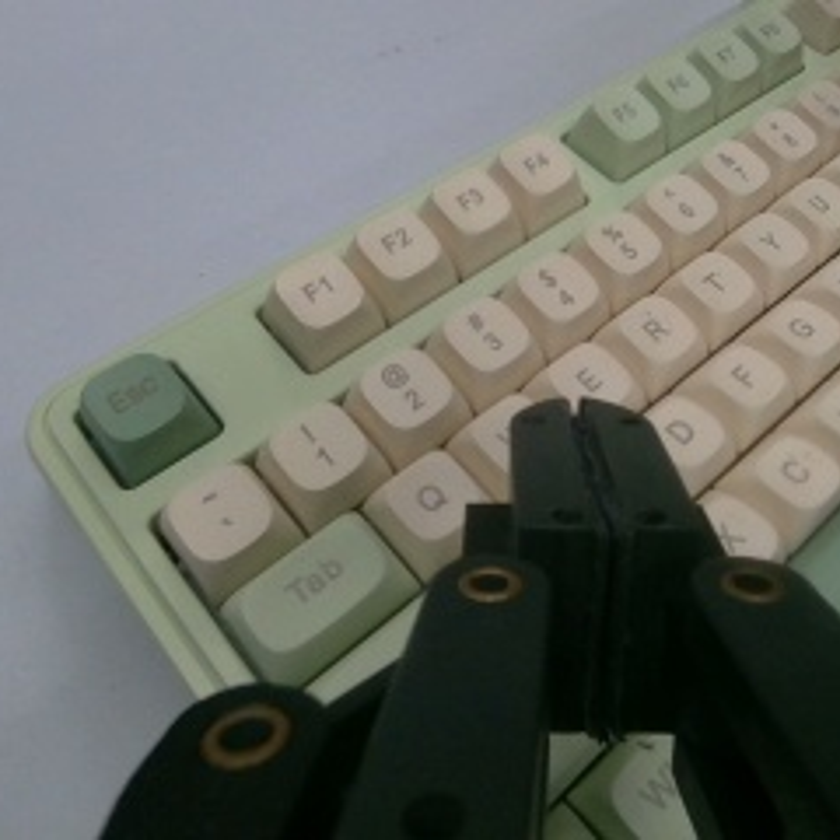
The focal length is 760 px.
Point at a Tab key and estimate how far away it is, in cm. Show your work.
Position in the image: (316, 582)
Edge pixels: (247, 657), (388, 548)
Size in pixels = √((388 - 247)² + (657 - 548)²) = 178 px
Real size ≈ 2.7 cm
Distance from the camera = focal length · real size / size in pixels = 760 · 2.7 / 178 = 11.5 cm
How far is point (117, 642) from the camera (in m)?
0.144
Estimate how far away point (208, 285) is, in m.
0.195
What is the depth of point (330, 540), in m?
0.123
